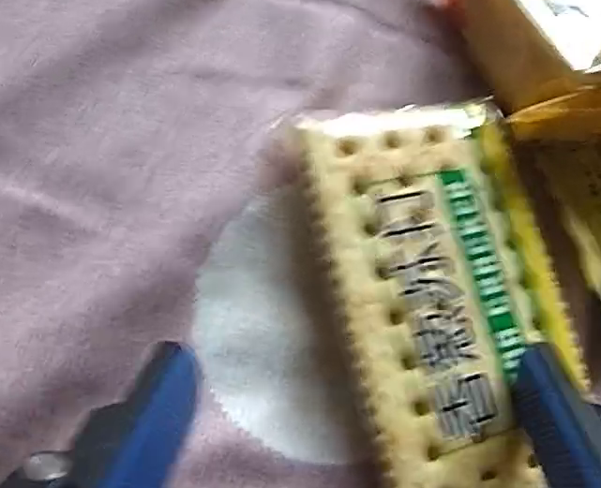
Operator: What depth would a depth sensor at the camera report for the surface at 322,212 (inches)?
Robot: 4.9 in, roughly.
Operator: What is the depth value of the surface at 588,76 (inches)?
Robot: It's roughly 4.9 in from the lens.
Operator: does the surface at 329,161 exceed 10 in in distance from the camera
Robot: no
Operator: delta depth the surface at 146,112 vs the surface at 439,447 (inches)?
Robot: 1.2 in, approximately.
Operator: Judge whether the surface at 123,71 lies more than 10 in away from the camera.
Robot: no
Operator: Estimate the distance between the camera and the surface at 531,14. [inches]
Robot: Roughly 5.3 in.
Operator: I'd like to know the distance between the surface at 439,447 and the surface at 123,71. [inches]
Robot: Approximately 4.7 in.
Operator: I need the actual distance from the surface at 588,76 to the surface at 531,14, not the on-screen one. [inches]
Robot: It comes to 1.0 in.
